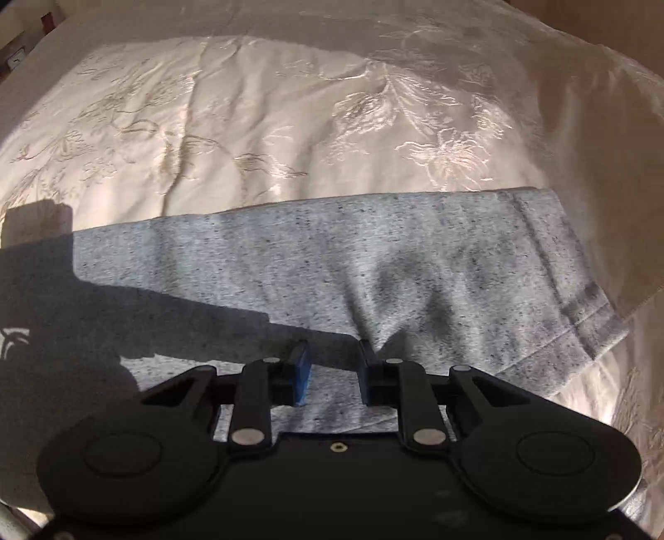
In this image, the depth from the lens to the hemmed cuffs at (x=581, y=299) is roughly eighteen centimetres.
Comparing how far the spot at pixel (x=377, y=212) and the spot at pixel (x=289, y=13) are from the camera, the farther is the spot at pixel (x=289, y=13).
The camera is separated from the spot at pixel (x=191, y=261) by sixteen centimetres.
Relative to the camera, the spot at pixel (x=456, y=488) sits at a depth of four centimetres.
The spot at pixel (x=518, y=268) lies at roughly eighteen centimetres from the camera.
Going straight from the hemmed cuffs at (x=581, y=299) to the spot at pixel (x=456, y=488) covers twenty centimetres.
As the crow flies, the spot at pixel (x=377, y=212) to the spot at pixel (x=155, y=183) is sixteen centimetres.
